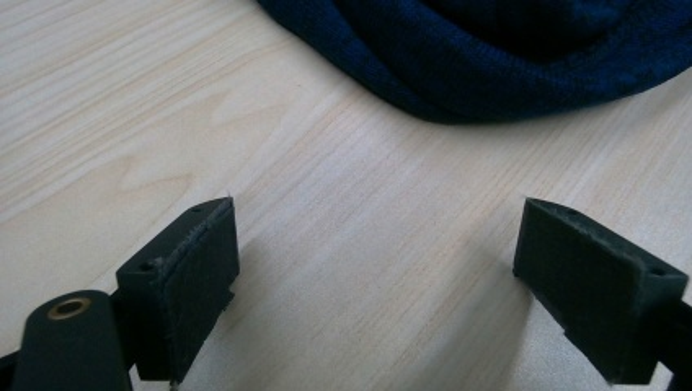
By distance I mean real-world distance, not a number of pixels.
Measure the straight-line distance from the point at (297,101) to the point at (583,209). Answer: About 10.8 centimetres.
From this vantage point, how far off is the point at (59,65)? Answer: About 14.5 centimetres.
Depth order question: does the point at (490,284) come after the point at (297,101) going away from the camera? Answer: No.
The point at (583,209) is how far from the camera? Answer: About 11.7 centimetres.
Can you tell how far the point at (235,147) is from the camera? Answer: About 12.7 centimetres.
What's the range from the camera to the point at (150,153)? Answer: About 12.5 centimetres.
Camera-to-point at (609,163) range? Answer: About 12.5 centimetres.
